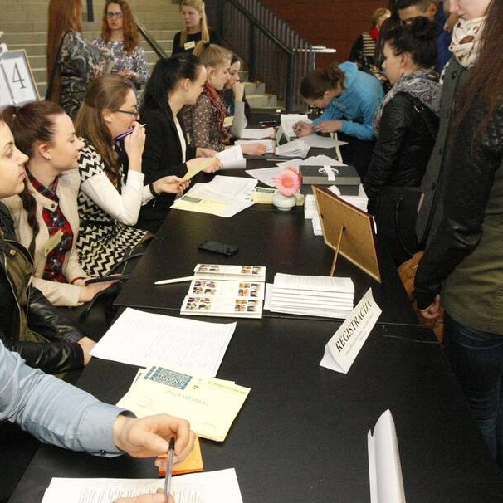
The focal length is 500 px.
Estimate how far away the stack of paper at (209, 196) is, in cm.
227.1
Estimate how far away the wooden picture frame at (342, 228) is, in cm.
155.8
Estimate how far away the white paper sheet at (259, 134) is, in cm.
386.9
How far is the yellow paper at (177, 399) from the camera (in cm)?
100.9
